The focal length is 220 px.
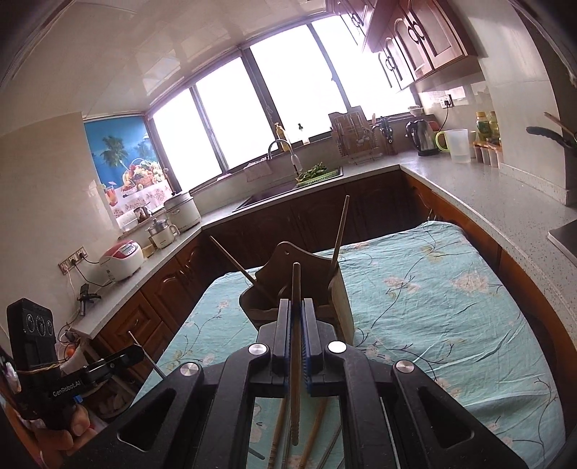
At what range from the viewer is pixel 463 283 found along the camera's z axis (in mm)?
307

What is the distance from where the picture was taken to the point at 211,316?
529 millimetres

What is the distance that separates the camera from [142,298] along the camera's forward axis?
0.939 metres

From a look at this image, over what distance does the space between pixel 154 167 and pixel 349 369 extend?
2438 mm

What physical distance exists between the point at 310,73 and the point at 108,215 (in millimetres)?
1963

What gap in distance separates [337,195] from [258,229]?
535 mm

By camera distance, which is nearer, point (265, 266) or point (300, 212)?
point (265, 266)

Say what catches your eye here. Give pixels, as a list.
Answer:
- brown wooden chopstick [296,285]

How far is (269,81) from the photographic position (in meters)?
1.489

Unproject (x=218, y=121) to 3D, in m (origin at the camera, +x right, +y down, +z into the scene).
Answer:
(-0.684, -1.155, 1.732)

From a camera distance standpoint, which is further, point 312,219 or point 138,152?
point 138,152

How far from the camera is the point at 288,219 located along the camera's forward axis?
1.317m

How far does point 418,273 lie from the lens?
1.274 ft

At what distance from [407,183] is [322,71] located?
3.979 feet

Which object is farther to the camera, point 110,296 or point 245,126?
point 245,126

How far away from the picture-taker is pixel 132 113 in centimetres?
154.6

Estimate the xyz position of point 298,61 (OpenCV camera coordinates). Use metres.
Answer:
(0.043, -1.544, 1.364)

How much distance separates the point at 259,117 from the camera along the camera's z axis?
166.4 cm
